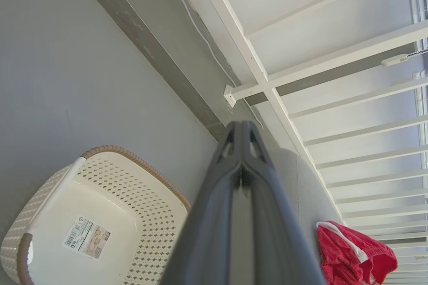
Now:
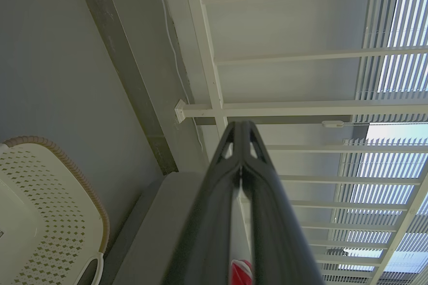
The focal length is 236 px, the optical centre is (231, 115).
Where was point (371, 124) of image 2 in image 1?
out of view
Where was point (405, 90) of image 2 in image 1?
out of view
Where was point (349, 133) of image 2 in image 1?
[419, 64]
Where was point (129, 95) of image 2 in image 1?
[178, 93]
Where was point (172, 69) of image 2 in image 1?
[209, 58]
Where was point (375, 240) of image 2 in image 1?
out of view
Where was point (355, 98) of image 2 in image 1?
[414, 21]
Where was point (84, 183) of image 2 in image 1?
[158, 177]
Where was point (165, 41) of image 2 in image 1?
[194, 33]
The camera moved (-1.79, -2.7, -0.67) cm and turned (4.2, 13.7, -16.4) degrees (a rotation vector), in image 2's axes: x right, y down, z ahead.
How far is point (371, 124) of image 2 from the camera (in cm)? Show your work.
Match in image 1: out of view, so can't triangulate
Depth: about 105.0 cm
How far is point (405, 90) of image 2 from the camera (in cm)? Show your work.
Match in image 1: out of view, so can't triangulate
Depth: about 95.2 cm
